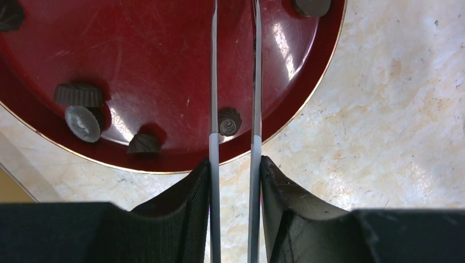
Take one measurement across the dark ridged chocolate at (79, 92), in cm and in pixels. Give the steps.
Real size ≈ 1.9 cm
Edge pixels: (78, 105), (81, 83)
Size in pixels = √((81 - 78)² + (105 - 83)²) = 22 px
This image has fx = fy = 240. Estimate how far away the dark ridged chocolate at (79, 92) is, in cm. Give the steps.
Depth = focal length × real size / size in pixels = 240 × 1.9 / 22 = 20.7 cm
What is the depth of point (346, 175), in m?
0.291
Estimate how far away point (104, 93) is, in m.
0.214
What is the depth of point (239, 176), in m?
0.269
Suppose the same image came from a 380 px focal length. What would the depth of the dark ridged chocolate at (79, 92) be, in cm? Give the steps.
Depth = focal length × real size / size in pixels = 380 × 1.9 / 22 = 32.8 cm
